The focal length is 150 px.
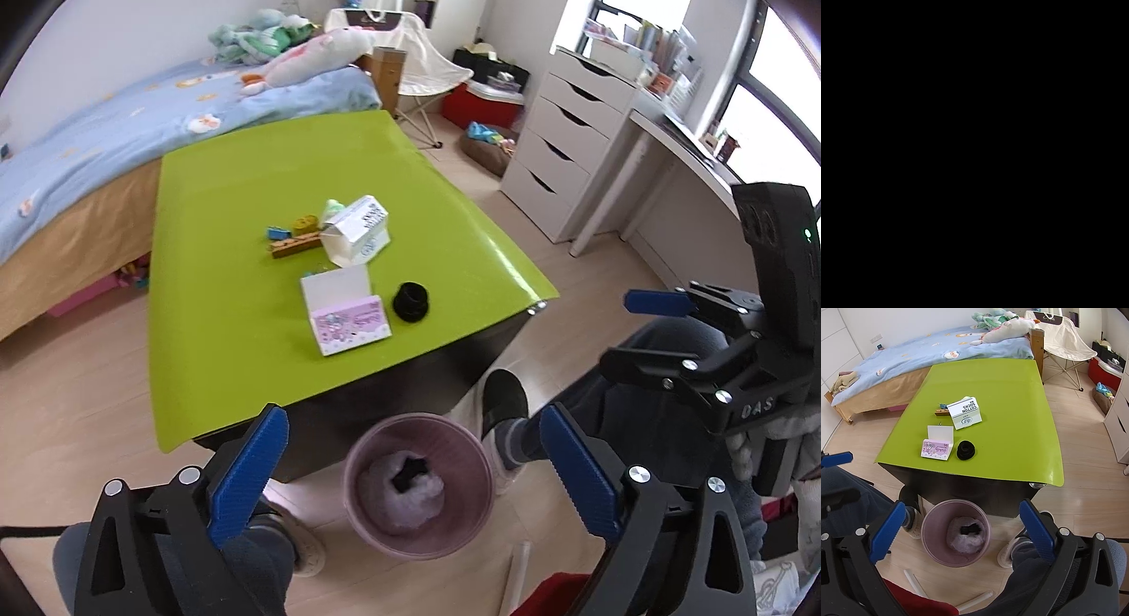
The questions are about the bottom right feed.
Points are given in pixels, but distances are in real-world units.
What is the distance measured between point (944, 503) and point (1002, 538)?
0.980ft

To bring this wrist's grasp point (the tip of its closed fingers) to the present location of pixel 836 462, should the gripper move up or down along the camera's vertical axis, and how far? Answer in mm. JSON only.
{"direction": "up", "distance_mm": 36}

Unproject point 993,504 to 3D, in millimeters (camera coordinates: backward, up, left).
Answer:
(-430, -128, -56)

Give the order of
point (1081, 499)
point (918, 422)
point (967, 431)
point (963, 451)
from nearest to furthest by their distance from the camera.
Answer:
point (963, 451) < point (967, 431) < point (918, 422) < point (1081, 499)

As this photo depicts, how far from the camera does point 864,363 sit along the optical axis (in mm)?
1067

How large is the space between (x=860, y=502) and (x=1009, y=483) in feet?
1.081

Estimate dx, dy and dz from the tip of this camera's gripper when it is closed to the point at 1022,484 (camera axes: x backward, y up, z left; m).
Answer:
(-0.131, -0.005, -0.099)

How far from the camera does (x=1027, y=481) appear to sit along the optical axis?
249 millimetres

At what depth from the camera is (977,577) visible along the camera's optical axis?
456mm

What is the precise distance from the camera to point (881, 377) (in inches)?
27.42

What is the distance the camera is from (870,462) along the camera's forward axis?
86.4 cm

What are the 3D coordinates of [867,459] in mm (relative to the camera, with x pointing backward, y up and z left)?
(-889, 22, 814)

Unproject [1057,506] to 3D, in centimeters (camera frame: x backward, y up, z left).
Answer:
(-56.2, -19.6, -37.9)

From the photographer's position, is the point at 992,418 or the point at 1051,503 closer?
the point at 992,418

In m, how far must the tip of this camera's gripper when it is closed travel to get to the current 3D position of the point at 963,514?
0.455

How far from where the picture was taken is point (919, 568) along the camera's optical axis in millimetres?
490

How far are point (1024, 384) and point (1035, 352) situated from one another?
0.288m

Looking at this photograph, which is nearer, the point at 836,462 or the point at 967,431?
the point at 836,462

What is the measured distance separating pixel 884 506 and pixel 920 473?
0.178 m

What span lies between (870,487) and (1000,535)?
511 millimetres

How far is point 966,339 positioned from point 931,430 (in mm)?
1000

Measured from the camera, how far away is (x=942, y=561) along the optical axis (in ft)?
1.117

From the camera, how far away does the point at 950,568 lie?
484 millimetres

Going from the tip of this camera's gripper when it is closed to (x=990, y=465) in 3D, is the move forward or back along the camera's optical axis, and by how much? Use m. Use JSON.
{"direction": "forward", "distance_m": 0.147}

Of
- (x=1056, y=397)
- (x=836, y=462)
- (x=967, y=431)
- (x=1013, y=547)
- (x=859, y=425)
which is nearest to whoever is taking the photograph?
(x=836, y=462)

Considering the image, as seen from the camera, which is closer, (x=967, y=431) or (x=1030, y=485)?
(x=1030, y=485)

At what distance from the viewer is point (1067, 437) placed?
2.404ft
